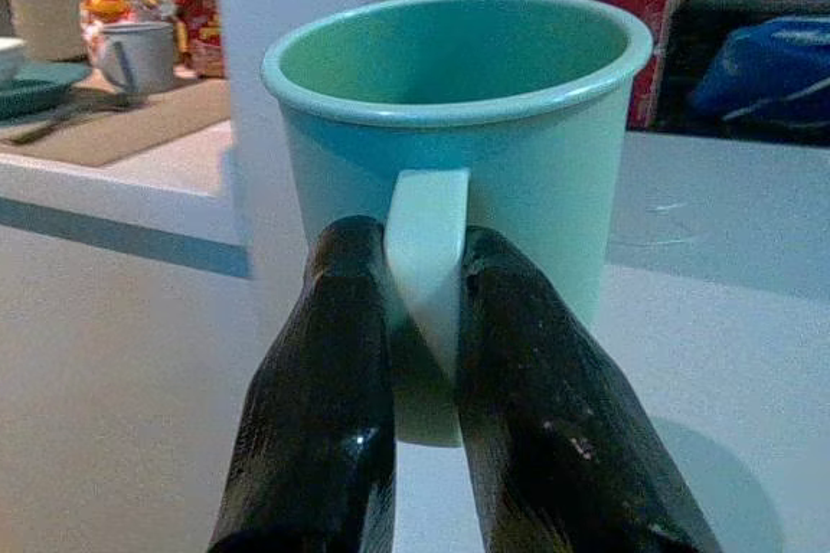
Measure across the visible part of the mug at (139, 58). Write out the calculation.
True size ≈ 8.6 cm
Edges: (97, 58), (172, 58)
Size in the image = 172 - 97 = 75 px
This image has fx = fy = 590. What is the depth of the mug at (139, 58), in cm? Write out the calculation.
Depth = focal length · true size / size in the image = 590 · 8.6 / 75 = 67.7 cm
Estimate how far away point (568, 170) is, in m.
0.108
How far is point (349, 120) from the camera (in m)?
0.102
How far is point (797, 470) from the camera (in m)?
0.248
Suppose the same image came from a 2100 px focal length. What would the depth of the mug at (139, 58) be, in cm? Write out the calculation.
Depth = focal length · true size / size in the image = 2100 · 8.6 / 75 = 240.8 cm
